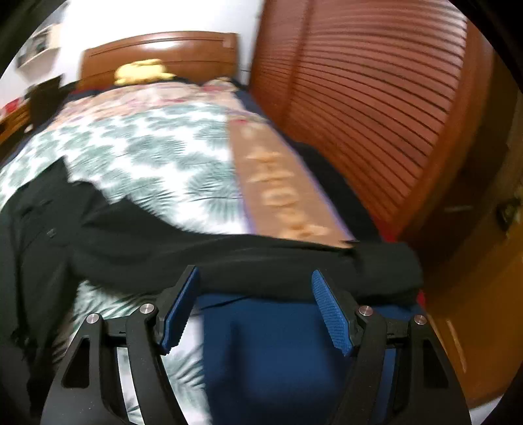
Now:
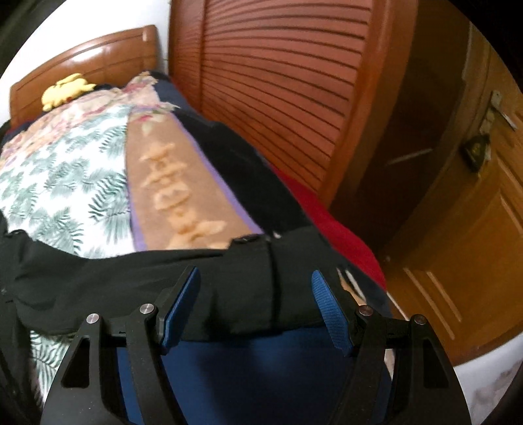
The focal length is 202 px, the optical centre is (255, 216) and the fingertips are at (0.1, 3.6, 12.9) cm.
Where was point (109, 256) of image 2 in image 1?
[216, 233]
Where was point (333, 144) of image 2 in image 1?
[409, 187]
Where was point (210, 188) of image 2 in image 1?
[316, 199]
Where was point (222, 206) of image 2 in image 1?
[327, 216]
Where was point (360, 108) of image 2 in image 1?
[437, 163]
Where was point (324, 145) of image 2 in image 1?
[401, 187]
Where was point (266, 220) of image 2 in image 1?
[361, 235]
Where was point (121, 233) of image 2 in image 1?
[231, 215]
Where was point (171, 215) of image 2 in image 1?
[282, 212]
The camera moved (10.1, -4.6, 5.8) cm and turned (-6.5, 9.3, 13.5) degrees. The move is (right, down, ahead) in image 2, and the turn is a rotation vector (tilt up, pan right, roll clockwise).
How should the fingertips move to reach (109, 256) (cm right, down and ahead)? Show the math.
Match in image 1: (216, 233)
Lens distortion: too large to triangulate
Estimated depth ≈ 22.7 cm
Right of the camera ≈ -20.7 cm
Down from the camera ≈ 5.6 cm
From the fingertips = (right, down, depth) − fingertips = (-20.7, 5.6, 22.7) − (0.1, 3.6, 12.9) = (-20.8, 2.0, 9.8) cm
Between the fingers? no
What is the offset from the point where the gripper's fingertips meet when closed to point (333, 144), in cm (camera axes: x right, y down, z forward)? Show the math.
Match in image 1: (409, 187)
Lens distortion: too large to triangulate
Estimated depth ≈ 27.8 cm
Right of the camera ≈ 11.9 cm
Down from the camera ≈ -11.1 cm
From the fingertips = (right, down, depth) − fingertips = (11.9, -11.1, 27.8) − (0.1, 3.6, 12.9) = (11.8, -14.7, 14.9) cm
Between the fingers? no
